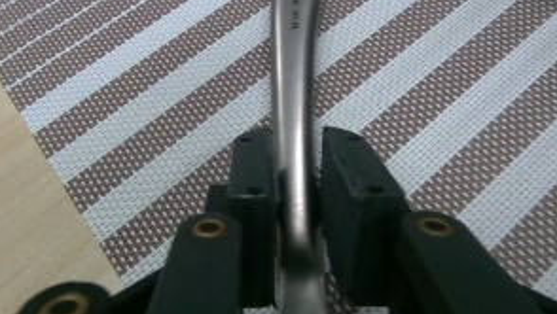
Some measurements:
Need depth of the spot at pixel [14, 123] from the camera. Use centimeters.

13.0 cm

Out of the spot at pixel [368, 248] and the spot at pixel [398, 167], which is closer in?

the spot at pixel [368, 248]

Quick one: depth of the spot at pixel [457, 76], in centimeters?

12.7 cm

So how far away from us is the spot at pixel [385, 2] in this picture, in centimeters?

14.0 cm

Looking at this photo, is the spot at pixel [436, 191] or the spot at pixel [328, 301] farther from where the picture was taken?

the spot at pixel [436, 191]

